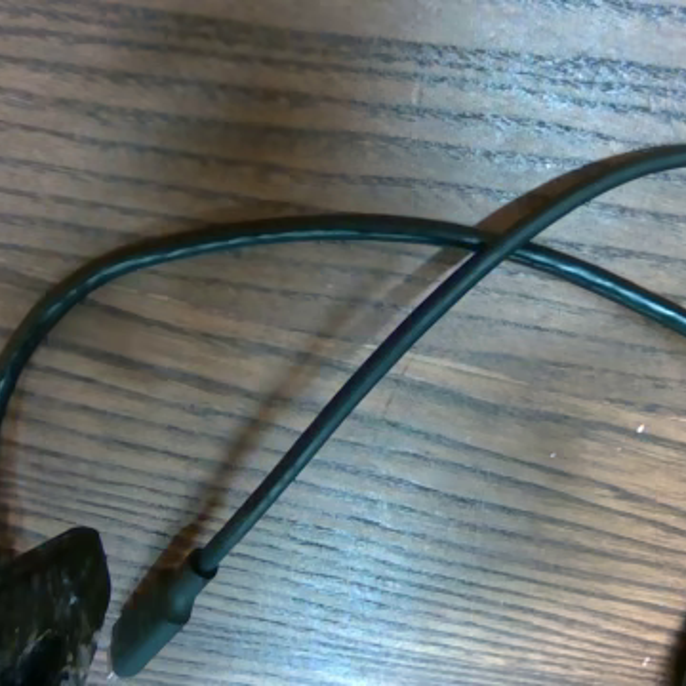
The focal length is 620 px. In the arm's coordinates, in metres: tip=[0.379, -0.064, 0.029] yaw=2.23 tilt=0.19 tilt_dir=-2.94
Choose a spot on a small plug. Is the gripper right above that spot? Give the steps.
Small plug: pixel (155, 616)
Spot straight below the gripper: (395, 458)
Gap right in the image: about -0.048 m
Gap up in the image: about -0.027 m
Image right, in the arm's axes = (cos(yaw), sin(yaw)) = (cos(2.23), sin(2.23)) = (-0.612, 0.790)
Image up, in the arm's axes = (-sin(yaw), cos(yaw)) = (-0.790, -0.612)
Move = gap right * image right + gap up * image up = -0.048 * (-0.612, 0.790) + (-0.027) * (-0.790, -0.612) = (0.051, -0.021) m
New position = tip + move = (0.379, -0.064) + (0.051, -0.021) = (0.430, -0.085) m
Length of the move = sqrt(0.051^2 + (-0.021)^2) = 0.055 m
Lined up (within 0.02 m)? 0.055 >= 0.02, so no
